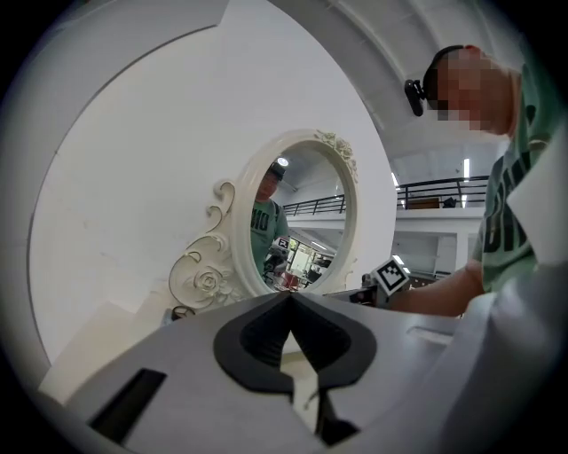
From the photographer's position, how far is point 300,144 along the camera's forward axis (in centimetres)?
41.0

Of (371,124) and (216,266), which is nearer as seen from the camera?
(216,266)

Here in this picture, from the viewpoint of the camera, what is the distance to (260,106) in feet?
1.162

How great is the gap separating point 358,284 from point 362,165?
2.206 ft

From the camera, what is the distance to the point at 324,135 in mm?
452

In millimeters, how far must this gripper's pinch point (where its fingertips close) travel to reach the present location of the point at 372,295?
242

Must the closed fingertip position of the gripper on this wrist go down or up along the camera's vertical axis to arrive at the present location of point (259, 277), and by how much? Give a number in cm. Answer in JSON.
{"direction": "down", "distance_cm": 8.4}

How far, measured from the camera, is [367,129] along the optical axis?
82.1 centimetres

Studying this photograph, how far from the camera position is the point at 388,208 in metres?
0.951

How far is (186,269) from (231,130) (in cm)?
37.7

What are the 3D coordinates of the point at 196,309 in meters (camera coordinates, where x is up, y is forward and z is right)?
(-0.195, 0.248, -0.210)

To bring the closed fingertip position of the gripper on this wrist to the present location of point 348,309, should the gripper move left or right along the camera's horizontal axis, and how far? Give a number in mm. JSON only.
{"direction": "right", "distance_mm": 32}

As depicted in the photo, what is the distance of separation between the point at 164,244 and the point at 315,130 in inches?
23.29

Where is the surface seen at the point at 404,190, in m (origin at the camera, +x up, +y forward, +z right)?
(1.039, 3.078, 3.425)

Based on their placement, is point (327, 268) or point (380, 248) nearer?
point (327, 268)

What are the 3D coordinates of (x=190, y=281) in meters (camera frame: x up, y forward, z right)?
(-0.122, 0.243, -0.210)

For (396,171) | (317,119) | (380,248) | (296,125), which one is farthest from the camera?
(396,171)

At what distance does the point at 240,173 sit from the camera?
336 millimetres

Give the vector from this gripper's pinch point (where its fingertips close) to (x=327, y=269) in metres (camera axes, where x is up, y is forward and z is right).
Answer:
(-0.133, 0.434, 0.166)

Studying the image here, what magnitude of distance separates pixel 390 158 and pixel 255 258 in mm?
6274

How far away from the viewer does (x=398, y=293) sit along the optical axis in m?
0.218

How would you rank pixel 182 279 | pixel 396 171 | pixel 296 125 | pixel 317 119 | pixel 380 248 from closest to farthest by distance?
1. pixel 182 279
2. pixel 296 125
3. pixel 317 119
4. pixel 380 248
5. pixel 396 171

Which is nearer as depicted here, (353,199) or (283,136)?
(283,136)

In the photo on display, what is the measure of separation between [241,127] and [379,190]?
93.4cm

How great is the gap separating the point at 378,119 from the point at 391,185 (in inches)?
193.31

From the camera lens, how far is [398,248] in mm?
3961

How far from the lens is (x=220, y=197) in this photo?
0.304 meters
